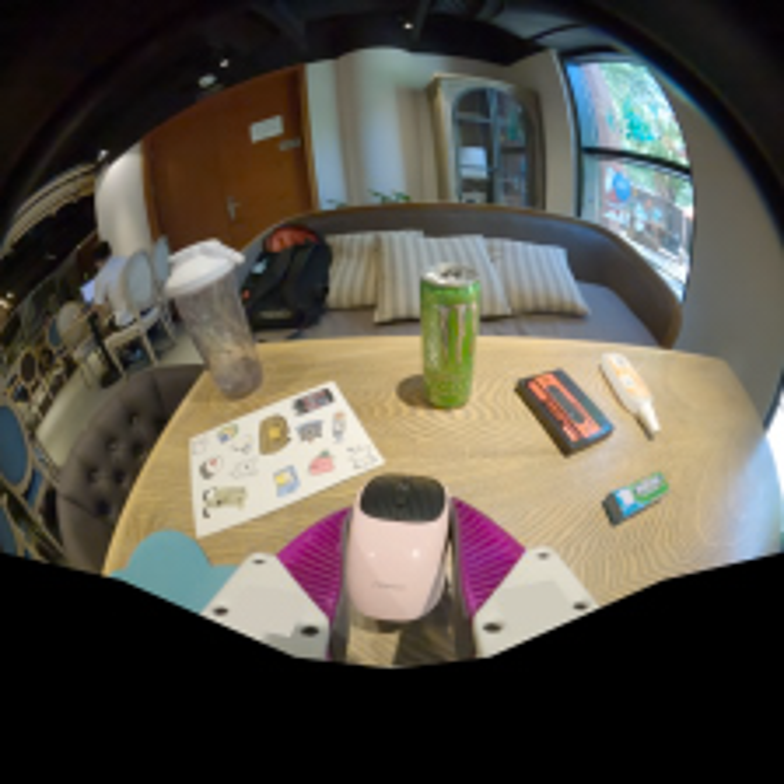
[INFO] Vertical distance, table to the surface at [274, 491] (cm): 0.0
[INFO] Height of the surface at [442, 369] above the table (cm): 5.7
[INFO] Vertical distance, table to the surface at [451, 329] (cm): 10.5
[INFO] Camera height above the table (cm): 25.2
